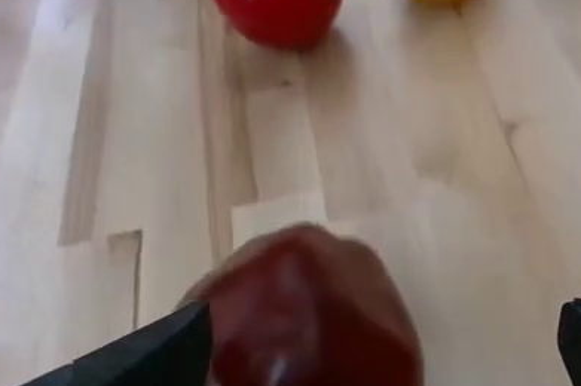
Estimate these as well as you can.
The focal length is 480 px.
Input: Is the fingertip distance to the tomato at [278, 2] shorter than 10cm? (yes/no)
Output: no
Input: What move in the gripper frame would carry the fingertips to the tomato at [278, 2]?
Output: 4.3cm to the left, then 8.4cm up, then 16.3cm forward
